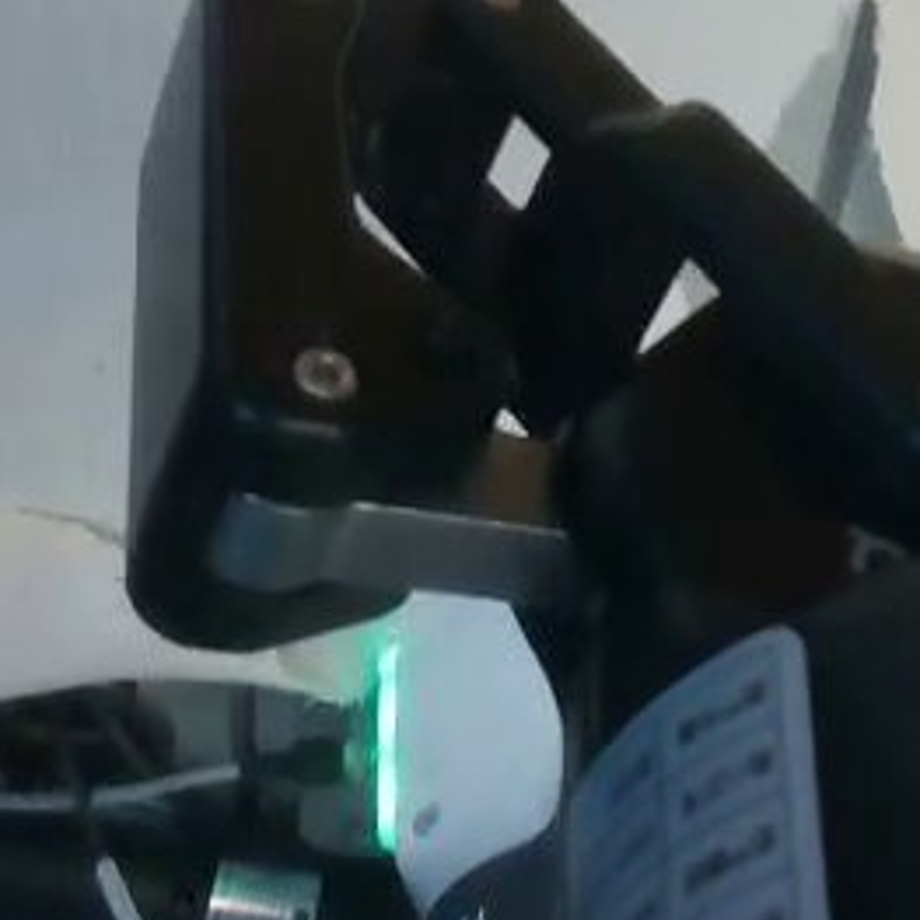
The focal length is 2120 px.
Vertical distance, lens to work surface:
41 cm
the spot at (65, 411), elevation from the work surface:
0 cm
